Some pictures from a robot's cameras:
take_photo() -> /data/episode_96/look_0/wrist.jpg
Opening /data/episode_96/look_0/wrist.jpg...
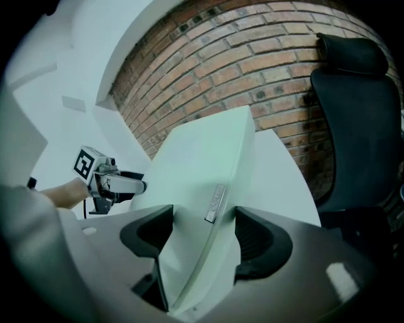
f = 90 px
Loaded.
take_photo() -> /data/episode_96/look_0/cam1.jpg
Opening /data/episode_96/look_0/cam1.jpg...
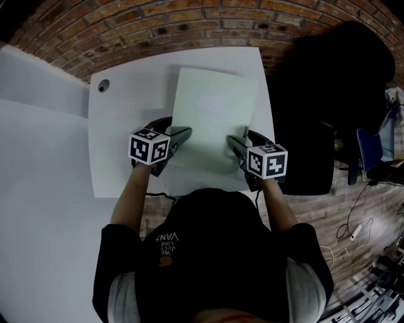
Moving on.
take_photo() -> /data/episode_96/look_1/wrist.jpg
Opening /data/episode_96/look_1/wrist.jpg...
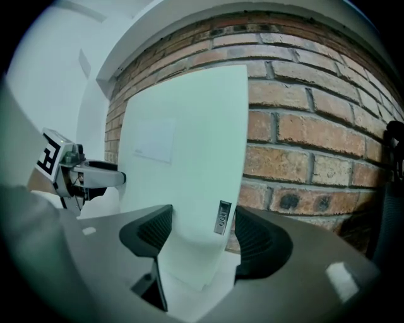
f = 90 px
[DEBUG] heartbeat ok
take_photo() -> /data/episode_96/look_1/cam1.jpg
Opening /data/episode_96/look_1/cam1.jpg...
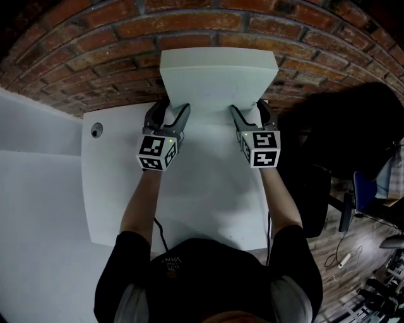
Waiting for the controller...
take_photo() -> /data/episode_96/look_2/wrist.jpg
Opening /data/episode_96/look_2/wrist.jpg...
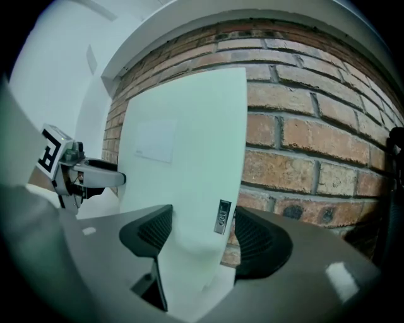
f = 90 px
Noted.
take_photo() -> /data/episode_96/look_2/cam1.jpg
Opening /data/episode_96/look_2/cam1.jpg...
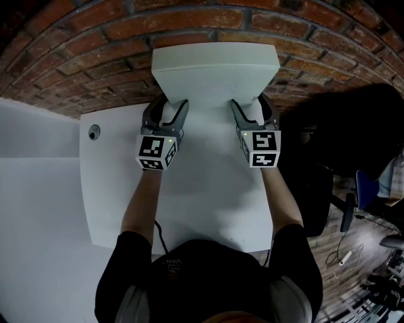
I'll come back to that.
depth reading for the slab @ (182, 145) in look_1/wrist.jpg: 0.094 meters
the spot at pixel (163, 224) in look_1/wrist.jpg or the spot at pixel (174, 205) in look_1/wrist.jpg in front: the spot at pixel (163, 224) in look_1/wrist.jpg
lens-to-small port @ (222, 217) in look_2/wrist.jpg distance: 0.078 meters
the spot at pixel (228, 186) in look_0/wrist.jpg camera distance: 0.081 meters
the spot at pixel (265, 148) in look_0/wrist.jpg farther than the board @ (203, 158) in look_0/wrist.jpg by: 0.161 meters
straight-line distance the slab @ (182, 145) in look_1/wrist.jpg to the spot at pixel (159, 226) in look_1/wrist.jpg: 0.077 meters
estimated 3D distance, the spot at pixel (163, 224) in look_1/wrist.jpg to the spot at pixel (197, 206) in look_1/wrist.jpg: 0.035 meters
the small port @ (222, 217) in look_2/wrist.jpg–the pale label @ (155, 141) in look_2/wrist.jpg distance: 0.111 meters
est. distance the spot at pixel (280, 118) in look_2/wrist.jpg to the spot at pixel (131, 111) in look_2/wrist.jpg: 0.237 meters
